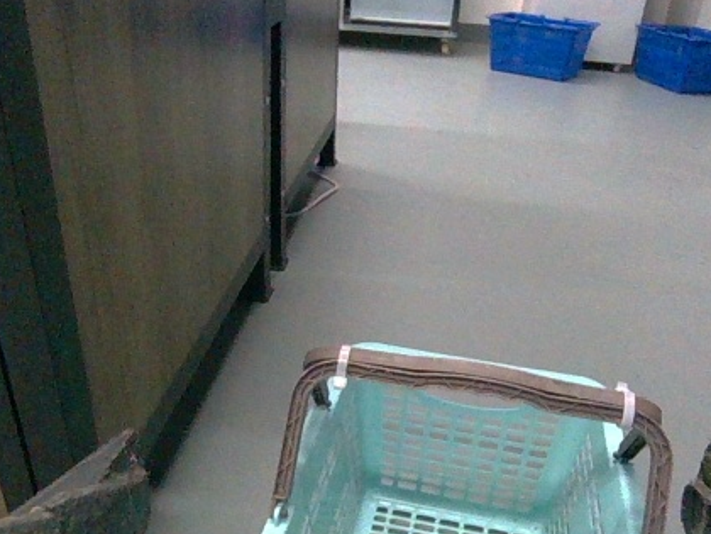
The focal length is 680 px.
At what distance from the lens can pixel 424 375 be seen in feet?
1.620

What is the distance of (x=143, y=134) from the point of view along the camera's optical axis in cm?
62.0

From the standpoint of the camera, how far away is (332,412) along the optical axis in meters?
0.618

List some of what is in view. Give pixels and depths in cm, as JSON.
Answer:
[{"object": "wood-panelled cabinet", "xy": [144, 158], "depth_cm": 62.8}]

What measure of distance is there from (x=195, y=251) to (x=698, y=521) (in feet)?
2.435

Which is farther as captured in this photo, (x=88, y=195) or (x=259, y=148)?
(x=259, y=148)

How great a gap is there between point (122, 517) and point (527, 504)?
735mm

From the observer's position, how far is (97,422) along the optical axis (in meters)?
0.571

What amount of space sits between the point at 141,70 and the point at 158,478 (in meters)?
0.458

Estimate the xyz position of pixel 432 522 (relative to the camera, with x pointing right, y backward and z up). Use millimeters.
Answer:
(89, -757, -294)

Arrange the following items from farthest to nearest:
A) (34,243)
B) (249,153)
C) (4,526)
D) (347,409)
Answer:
(249,153), (347,409), (34,243), (4,526)

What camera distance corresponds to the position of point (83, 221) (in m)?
0.524

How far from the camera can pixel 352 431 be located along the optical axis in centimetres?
70.4

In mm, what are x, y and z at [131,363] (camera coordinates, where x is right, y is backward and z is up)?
(-211, -630, -91)

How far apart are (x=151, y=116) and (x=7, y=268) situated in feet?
0.753

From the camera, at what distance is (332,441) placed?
0.626 m

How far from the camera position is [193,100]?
0.743 meters

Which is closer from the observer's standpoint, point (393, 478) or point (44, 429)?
point (44, 429)
